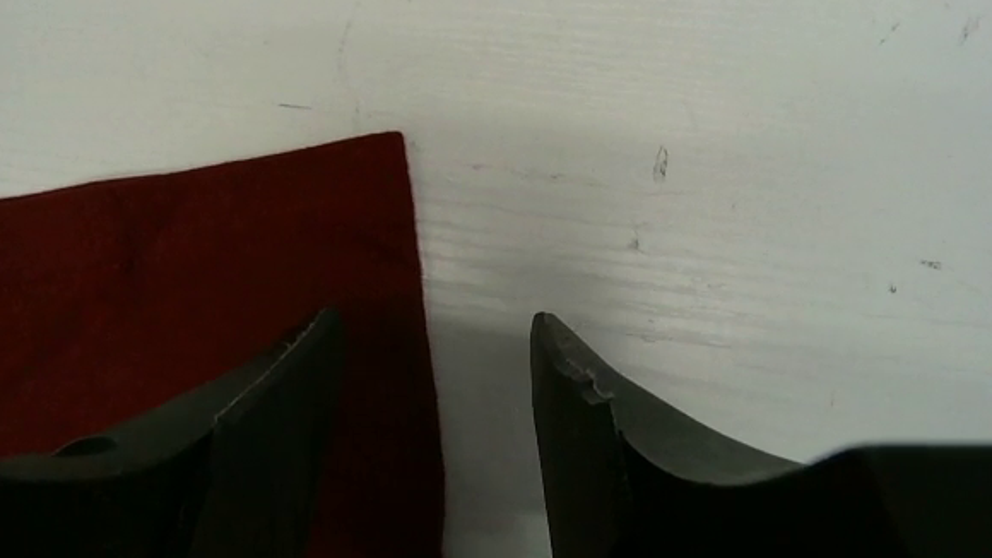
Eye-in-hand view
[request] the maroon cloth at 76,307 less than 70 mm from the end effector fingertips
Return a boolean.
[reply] false
